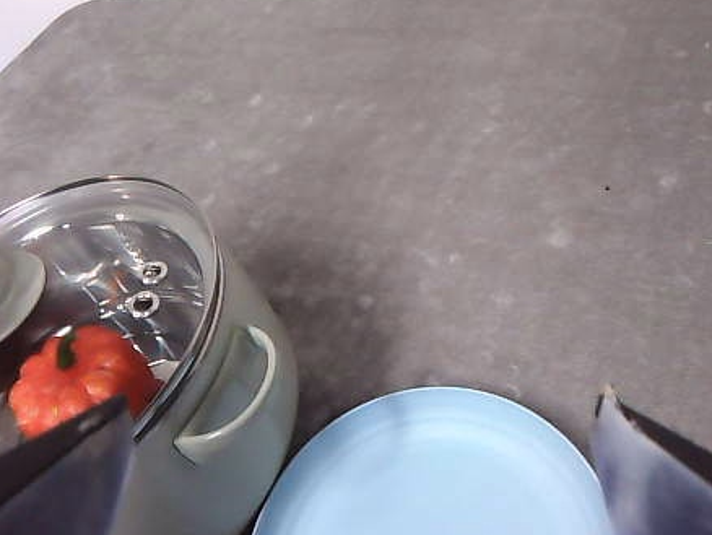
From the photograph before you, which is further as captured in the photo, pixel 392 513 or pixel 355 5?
pixel 355 5

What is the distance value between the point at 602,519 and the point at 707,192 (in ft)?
0.821

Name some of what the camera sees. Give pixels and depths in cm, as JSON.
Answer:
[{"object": "orange-red pumpkin", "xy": [77, 378], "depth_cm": 42.2}, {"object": "dark grey table", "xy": [514, 129], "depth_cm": 60.2}]

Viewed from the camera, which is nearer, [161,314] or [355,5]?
[161,314]

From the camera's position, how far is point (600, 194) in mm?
531

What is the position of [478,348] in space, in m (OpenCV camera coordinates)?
(0.080, 0.053, 0.479)

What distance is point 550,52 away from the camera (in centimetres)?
65.1

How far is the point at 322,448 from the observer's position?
1.453ft

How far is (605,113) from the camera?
583 millimetres

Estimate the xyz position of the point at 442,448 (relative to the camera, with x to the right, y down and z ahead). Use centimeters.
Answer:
(5.2, 10.8, 43.7)

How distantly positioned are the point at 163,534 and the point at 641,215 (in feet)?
1.204

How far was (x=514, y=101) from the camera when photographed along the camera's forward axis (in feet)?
2.049

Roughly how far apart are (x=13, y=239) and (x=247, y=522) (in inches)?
8.97

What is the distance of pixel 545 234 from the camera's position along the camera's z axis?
522 millimetres

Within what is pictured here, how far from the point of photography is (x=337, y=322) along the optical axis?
52.8 centimetres

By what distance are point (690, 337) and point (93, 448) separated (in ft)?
1.332

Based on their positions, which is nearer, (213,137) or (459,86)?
(459,86)

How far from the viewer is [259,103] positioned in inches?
29.13
